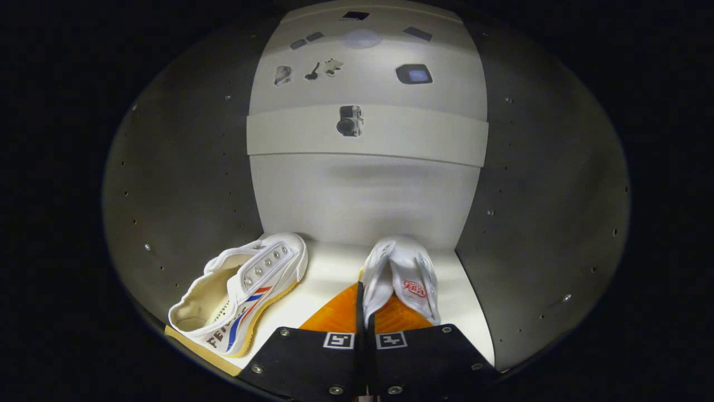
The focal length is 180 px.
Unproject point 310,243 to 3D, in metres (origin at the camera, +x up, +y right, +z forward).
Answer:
(-0.066, -0.083, 0.285)

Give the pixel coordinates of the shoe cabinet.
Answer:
[184,184]

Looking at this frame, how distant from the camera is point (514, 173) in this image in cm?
13.3

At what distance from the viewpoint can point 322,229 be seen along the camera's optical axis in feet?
0.909

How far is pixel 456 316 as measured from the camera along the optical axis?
0.149 m

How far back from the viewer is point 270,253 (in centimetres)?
16.6

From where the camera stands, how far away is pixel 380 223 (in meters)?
0.258

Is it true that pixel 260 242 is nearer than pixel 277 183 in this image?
Yes

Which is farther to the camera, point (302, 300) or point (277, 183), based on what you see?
point (277, 183)

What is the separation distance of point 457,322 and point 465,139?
0.247m

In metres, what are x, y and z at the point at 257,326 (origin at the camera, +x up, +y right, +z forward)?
(-0.144, -0.110, 0.128)

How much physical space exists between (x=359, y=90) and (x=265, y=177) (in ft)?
0.633

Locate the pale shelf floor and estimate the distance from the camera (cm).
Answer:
(328, 273), 22.4 cm

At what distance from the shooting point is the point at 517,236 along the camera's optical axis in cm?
12.4

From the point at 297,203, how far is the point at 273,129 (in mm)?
129

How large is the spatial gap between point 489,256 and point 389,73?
0.282 m

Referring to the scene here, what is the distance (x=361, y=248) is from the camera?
27.8cm

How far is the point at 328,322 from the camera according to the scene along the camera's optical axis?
0.271 ft

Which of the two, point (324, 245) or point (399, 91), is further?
point (324, 245)
